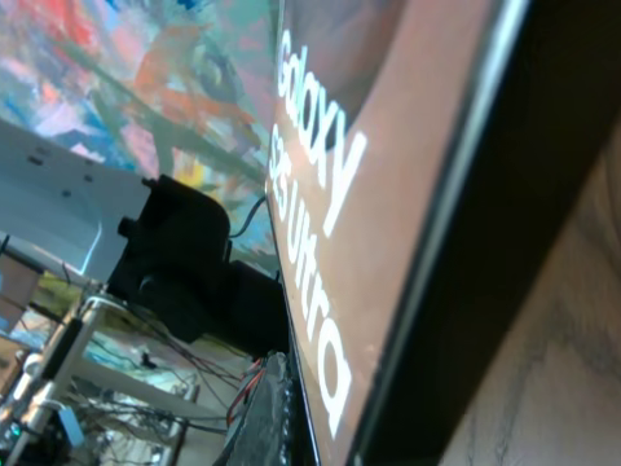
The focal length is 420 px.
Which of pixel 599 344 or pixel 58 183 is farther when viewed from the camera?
pixel 58 183

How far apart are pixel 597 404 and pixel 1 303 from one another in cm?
210.6

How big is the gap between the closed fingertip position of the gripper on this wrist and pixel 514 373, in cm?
15.5

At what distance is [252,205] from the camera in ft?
3.796

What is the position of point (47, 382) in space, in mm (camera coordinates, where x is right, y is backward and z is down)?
(-744, -1152, 422)

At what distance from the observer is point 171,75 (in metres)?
0.872

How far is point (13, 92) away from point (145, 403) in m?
1.049

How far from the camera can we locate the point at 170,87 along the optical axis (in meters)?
0.898

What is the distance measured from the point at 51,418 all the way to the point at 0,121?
1.199m

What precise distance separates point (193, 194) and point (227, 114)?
2.262ft

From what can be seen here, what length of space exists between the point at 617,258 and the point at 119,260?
10.40 inches

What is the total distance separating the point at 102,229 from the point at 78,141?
39.87 inches

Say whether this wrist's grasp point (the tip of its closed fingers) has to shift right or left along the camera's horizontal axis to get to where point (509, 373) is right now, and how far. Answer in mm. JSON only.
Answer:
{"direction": "right", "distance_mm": 101}

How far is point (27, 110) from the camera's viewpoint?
3.404 feet

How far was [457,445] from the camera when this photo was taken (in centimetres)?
20.9

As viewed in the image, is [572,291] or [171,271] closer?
[572,291]

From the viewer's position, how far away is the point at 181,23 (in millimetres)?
775

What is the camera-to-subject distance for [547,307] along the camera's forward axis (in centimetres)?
21.1

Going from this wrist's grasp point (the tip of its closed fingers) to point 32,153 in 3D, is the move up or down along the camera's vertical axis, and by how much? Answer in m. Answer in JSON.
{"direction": "up", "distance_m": 0.081}

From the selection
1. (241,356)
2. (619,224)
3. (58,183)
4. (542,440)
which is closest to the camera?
(542,440)

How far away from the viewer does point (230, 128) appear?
0.958m

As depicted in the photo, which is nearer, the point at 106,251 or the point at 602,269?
the point at 602,269

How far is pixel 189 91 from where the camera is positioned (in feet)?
2.944

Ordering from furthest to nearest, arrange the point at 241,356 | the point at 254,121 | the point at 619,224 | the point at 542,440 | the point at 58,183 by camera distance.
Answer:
the point at 254,121, the point at 241,356, the point at 58,183, the point at 619,224, the point at 542,440

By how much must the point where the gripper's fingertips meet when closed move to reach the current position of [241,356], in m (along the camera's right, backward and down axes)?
(-0.050, -0.226, 0.060)

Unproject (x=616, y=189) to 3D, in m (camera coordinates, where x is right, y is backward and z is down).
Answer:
(0.154, -0.215, -0.022)

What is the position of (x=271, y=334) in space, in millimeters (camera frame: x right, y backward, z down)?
(-29, -311, 75)
